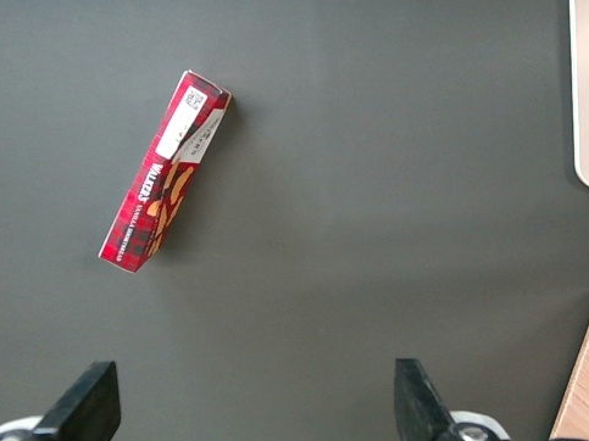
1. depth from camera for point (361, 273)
23.2 in
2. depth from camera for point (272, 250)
22.9 in
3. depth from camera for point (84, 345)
23.5 in
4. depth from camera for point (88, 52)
21.0 in
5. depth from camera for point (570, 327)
23.8 in
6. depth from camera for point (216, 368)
24.0 in
